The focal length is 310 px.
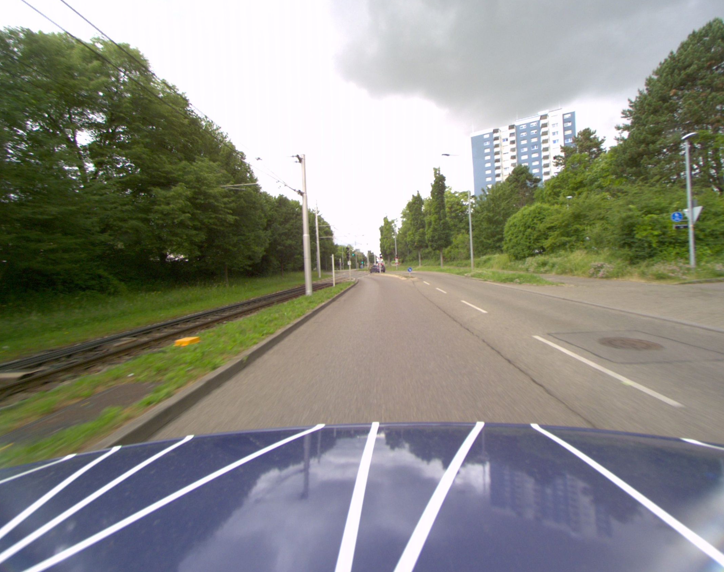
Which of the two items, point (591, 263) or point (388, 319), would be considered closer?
point (388, 319)

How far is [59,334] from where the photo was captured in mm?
10346

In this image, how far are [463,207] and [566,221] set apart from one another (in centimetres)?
2825

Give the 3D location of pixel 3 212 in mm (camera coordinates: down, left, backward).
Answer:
(-2768, 13349, -12109)

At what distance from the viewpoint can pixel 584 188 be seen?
3852 centimetres

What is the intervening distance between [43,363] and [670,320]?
14.0 m

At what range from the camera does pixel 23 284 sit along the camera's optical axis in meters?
16.2

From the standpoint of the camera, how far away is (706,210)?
13.0 meters

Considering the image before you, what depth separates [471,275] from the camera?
75.6 feet

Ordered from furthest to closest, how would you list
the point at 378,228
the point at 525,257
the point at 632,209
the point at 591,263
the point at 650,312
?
1. the point at 378,228
2. the point at 525,257
3. the point at 591,263
4. the point at 632,209
5. the point at 650,312

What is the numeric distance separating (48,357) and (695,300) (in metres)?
17.8

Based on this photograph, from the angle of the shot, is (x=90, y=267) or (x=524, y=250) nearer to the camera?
(x=90, y=267)

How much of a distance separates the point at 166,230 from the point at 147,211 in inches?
127

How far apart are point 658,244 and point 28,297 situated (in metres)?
30.5

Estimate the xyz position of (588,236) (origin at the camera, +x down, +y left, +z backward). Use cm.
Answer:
(-343, -1565, -2047)

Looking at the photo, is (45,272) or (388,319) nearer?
(388,319)

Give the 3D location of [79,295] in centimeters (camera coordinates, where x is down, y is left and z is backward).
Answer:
(48, 1543, -1785)

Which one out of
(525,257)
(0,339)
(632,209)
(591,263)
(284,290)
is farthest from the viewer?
(525,257)

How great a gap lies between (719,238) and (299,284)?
91.7ft

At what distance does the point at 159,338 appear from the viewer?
31.7 feet

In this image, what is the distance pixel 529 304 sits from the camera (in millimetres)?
10431

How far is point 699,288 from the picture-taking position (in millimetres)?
11048

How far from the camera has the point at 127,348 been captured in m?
8.08
